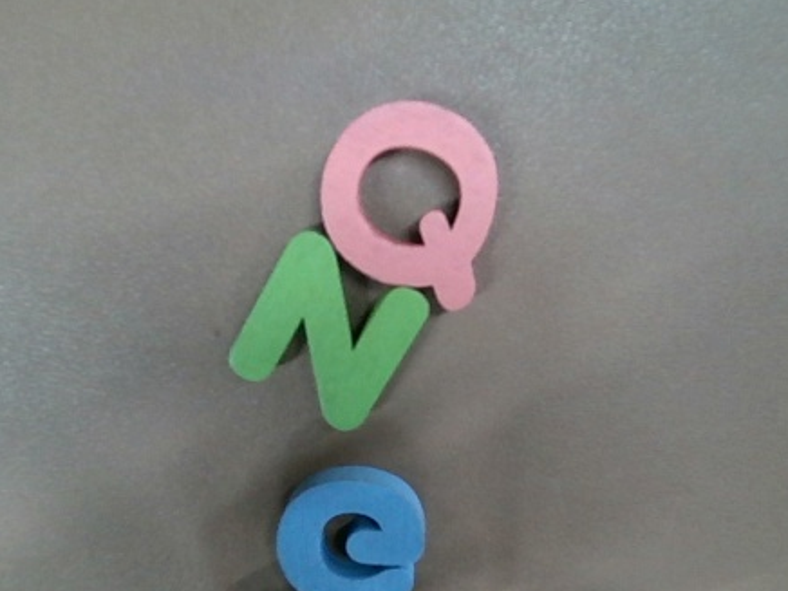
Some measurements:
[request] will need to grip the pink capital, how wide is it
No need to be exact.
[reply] 3 centimeters
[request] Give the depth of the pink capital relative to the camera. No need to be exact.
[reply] 14 centimeters
